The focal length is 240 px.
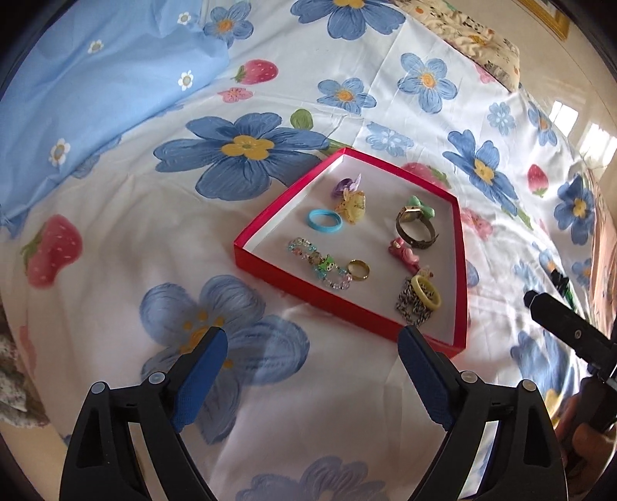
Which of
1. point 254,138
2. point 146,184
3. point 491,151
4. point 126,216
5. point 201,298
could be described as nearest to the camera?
point 201,298

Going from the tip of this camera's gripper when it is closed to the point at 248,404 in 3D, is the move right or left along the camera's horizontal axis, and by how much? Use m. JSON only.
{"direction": "left", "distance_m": 0.038}

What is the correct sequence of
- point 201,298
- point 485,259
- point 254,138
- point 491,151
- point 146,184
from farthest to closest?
point 491,151 > point 254,138 > point 485,259 > point 146,184 > point 201,298

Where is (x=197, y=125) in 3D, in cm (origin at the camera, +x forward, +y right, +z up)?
(33.6, -20.5, 24.7)

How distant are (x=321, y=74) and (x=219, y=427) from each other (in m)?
0.675

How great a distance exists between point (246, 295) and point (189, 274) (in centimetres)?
5.4

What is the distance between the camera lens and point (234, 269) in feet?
0.640

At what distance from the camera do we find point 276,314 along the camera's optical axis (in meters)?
0.162

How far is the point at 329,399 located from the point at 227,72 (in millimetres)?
726

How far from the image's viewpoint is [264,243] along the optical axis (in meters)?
0.228

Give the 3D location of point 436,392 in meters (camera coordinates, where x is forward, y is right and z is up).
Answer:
(0.067, 0.044, -0.045)

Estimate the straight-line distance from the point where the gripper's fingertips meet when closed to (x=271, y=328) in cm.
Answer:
3.4

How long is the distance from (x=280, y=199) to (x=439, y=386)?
0.223m

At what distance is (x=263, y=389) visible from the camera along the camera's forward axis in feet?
0.417

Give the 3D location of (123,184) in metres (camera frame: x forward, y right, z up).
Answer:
(0.222, -0.243, 0.103)

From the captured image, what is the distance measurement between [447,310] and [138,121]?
0.580 metres

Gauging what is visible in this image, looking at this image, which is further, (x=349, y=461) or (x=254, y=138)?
(x=254, y=138)

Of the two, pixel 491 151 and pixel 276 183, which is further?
pixel 491 151

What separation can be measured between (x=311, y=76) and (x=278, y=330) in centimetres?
60.0

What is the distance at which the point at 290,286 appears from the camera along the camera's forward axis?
0.186 metres

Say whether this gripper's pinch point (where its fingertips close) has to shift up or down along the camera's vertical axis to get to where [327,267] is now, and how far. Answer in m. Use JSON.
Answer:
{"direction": "up", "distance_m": 0.031}

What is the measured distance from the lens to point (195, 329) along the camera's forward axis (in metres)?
0.160

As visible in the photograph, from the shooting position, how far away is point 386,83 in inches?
17.58

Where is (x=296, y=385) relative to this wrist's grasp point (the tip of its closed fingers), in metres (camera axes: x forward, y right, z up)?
(0.002, -0.009, -0.040)

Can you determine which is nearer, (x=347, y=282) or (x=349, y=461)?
(x=349, y=461)

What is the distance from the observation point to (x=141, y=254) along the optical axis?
0.591ft

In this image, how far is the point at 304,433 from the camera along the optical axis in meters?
0.120
